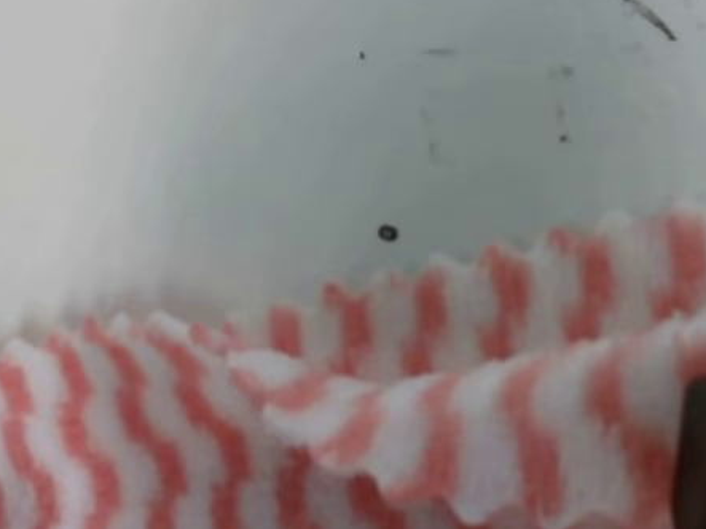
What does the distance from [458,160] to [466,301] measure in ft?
0.090

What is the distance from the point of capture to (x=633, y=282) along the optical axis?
139 mm

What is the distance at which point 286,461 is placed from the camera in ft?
0.501

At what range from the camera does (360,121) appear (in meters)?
0.173

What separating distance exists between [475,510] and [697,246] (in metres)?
0.048

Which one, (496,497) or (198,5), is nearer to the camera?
(496,497)

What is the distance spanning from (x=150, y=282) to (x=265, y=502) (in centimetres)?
5.4

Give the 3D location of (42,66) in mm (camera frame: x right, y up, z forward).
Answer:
(-64, 41, 203)

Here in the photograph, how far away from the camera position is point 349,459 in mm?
137

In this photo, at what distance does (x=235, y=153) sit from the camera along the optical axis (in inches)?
7.23

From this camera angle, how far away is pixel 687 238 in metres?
0.136

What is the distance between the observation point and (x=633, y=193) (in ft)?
0.497

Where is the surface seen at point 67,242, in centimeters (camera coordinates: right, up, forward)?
(-5.7, 0.4, 19.4)

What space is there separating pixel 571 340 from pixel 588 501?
28 mm

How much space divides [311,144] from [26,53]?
0.233ft

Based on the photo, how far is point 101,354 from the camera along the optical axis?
0.558 feet

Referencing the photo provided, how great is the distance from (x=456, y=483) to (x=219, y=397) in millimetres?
47

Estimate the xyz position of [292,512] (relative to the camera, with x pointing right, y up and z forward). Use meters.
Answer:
(-0.009, -0.038, 0.152)

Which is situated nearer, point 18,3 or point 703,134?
point 703,134

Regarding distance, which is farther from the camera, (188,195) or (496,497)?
(188,195)

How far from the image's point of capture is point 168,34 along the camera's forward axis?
193 mm
